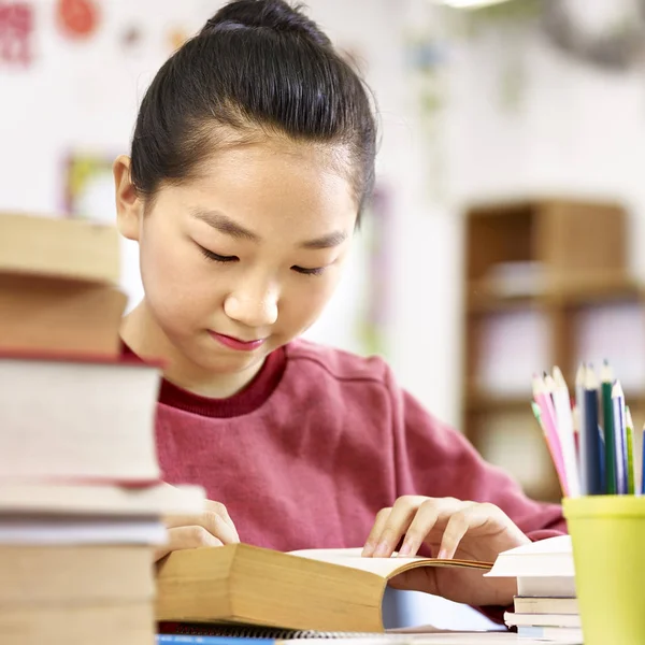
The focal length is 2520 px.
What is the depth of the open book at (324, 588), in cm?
126.9
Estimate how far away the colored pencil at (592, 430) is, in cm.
119.5
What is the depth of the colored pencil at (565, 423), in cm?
121.7
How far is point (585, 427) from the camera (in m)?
1.199
